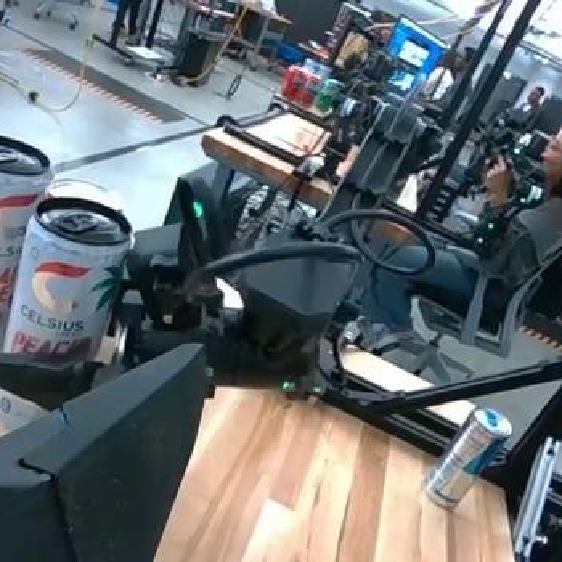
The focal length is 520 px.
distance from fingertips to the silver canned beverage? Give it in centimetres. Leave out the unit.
26.4
